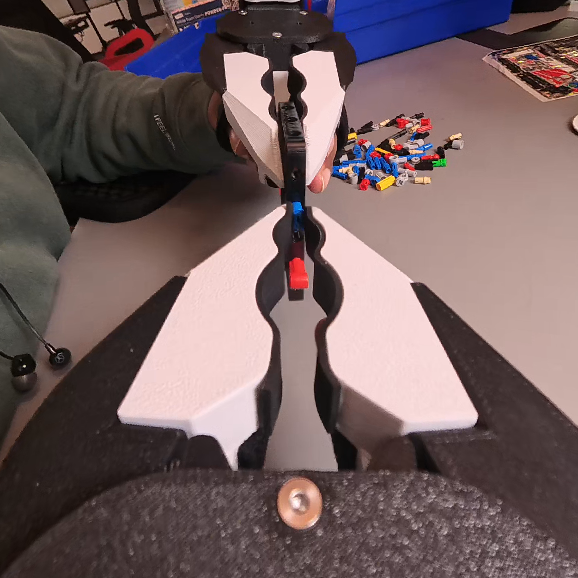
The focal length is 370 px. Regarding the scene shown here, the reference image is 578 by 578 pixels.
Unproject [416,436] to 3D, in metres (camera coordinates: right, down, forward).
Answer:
(0.021, 0.024, 0.065)

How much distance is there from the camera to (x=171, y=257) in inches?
12.52

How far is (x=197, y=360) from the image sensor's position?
7.7cm

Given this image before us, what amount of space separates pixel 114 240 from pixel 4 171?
0.341 ft

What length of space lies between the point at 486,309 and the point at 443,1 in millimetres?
532

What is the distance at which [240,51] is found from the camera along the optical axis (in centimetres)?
20.1

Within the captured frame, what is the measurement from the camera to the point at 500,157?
11.56 inches

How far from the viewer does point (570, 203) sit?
24.0 cm

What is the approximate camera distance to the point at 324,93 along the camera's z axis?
0.588ft

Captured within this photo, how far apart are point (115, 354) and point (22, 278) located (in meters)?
0.24

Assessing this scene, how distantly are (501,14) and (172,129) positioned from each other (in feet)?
1.79

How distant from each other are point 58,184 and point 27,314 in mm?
223

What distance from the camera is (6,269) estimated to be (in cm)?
25.5

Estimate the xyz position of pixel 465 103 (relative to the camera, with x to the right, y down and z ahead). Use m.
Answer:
(0.192, -0.205, 0.373)

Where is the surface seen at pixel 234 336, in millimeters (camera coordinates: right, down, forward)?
(-11, 9, 81)

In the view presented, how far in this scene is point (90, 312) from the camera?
0.29 m

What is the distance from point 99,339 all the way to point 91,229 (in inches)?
6.69

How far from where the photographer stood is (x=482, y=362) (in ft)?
0.25
